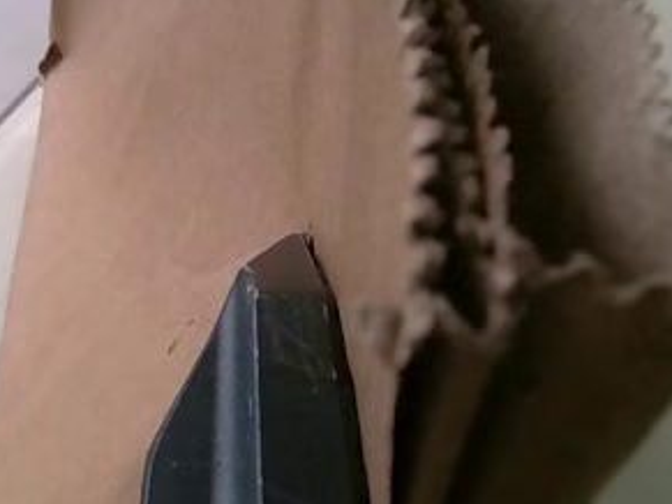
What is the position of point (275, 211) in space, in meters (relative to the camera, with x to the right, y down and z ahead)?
(-0.007, -0.004, 0.102)

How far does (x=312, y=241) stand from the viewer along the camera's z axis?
9.0cm

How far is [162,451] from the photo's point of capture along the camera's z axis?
0.225ft

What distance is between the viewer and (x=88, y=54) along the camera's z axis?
216 millimetres

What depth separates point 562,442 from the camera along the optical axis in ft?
0.206

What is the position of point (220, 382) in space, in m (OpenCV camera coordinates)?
(-0.009, 0.010, 0.070)

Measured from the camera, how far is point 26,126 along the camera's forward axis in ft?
0.787

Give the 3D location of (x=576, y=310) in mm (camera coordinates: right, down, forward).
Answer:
(15, 4, 58)

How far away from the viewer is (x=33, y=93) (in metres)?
0.250

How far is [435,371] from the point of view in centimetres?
6.2

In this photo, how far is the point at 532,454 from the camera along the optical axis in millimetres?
64

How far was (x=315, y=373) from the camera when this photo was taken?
6.9 cm
